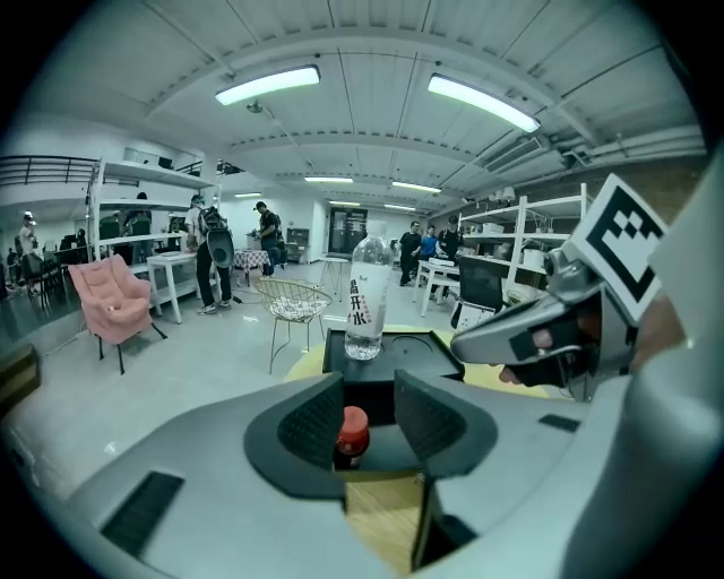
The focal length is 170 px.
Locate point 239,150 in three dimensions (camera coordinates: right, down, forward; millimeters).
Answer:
(-2628, -2889, 2527)

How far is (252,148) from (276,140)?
0.561 m

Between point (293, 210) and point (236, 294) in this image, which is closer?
point (236, 294)

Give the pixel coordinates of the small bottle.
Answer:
(353, 437)

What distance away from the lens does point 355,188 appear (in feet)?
15.085

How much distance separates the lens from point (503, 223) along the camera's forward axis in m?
2.748

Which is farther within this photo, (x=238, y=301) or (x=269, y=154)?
(x=269, y=154)

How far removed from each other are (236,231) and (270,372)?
19.369 feet

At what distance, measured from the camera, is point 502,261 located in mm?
2258

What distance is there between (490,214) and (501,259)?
903 mm

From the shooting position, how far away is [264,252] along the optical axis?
10.648 ft

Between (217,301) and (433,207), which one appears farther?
(433,207)

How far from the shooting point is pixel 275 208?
15.836 ft

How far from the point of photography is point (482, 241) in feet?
10.450

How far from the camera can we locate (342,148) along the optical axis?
2.908 metres

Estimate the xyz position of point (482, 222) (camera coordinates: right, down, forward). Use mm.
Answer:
(2687, -1501, 3300)

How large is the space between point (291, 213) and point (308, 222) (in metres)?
0.640

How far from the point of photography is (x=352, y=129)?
2.281 meters
